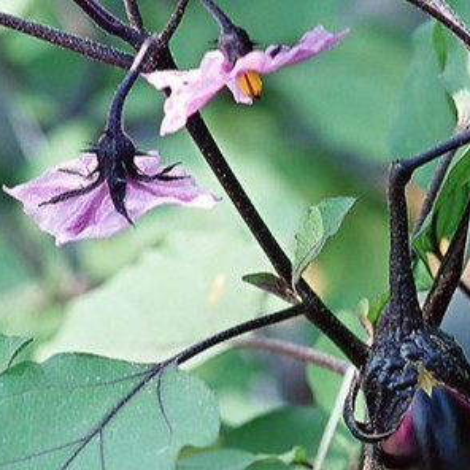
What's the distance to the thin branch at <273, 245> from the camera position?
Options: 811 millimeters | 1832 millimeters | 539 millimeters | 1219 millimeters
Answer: 539 millimeters
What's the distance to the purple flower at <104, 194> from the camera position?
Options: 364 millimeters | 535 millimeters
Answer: 535 millimeters
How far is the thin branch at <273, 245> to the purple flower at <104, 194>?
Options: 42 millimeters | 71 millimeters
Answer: 42 millimeters
